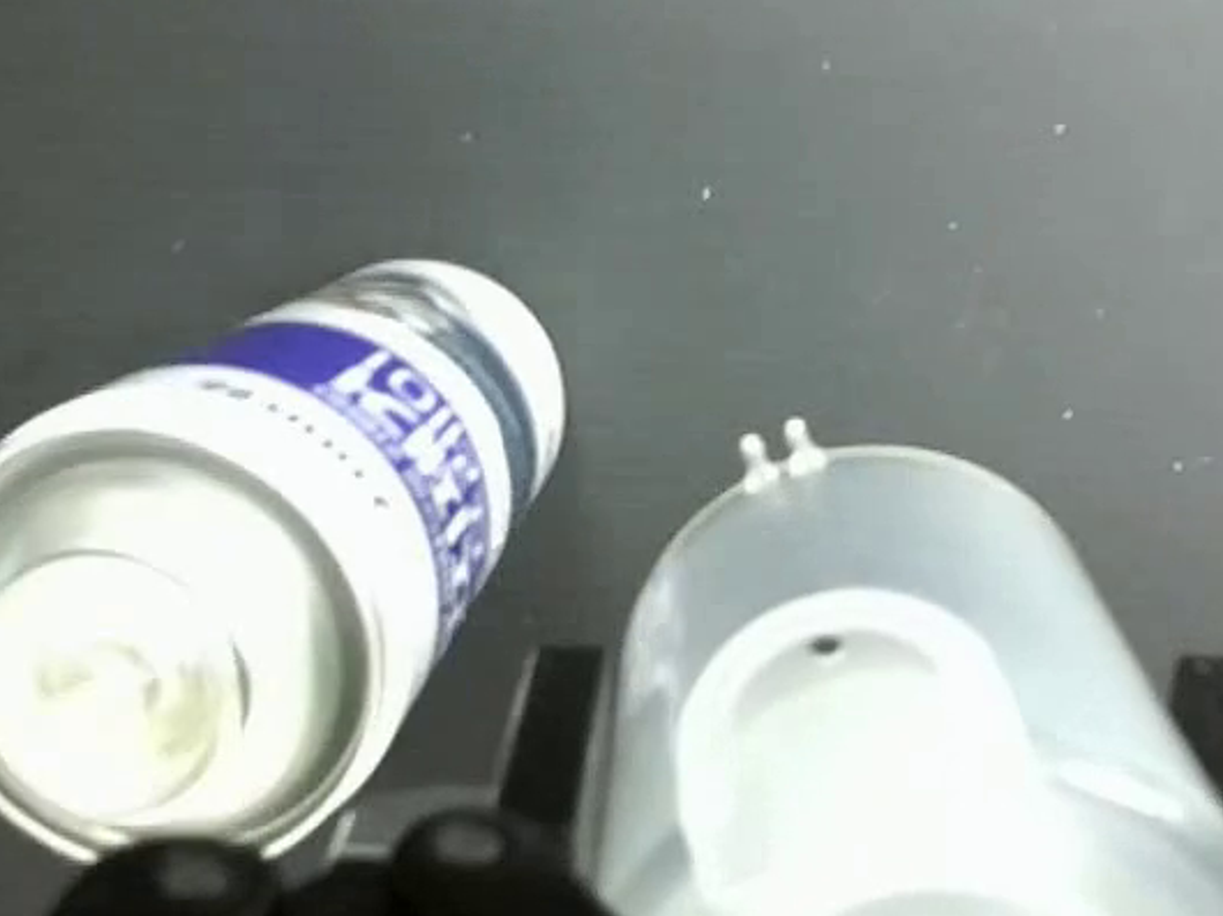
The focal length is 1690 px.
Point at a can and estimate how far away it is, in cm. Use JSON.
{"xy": [213, 545], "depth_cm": 20.0}
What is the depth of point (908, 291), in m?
0.346
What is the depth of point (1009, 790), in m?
0.135
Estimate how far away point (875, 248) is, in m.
0.344
